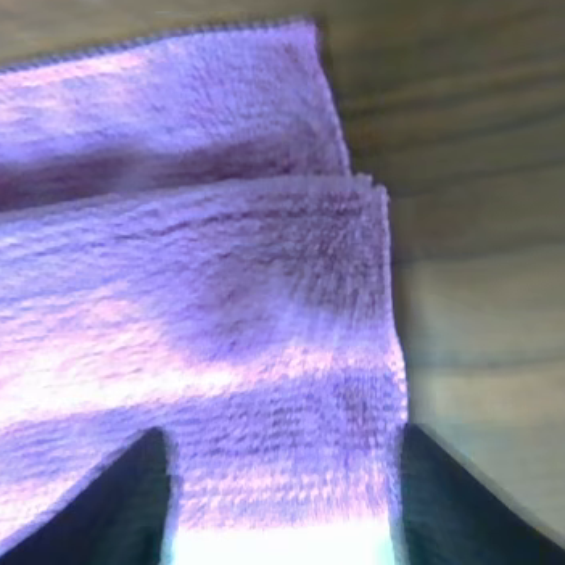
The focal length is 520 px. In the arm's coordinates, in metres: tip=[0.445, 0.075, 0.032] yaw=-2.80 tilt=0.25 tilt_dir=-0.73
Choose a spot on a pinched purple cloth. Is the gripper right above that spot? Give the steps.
Pinched purple cloth: pixel (79, 229)
Going straight down, the gripper lands at: (294, 386)
Offset right in the picture ≈ -0.055 m
Offset up in the picture ≈ 0.037 m
Picture right, in the arm's axes = (cos(yaw), sin(yaw)) = (cos(-2.80), sin(-2.80)) = (-0.942, -0.335)
Picture up, in the arm's axes = (-sin(yaw), cos(yaw)) = (0.335, -0.942)
Move = offset right × picture right + offset up × picture up = -0.055 × (-0.942, -0.335) + 0.037 × (0.335, -0.942) = (0.064, -0.016) m
Goal = tip + move = (0.445, 0.075) + (0.064, -0.016) = (0.509, 0.059) m
Length of the move = √(0.064² + (-0.016)²) = 0.066 m
Lined up (within 0.02 m)? 0.066 ≥ 0.02, so no
